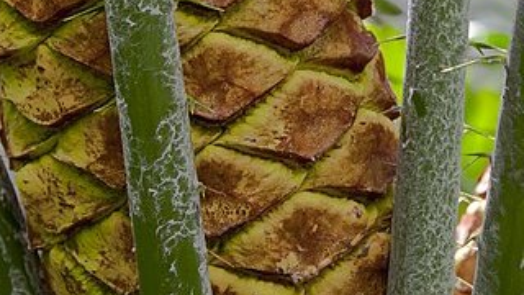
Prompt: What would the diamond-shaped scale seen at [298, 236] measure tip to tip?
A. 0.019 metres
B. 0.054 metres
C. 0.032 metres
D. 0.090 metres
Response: B

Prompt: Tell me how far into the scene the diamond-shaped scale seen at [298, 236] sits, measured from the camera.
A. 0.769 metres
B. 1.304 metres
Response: A

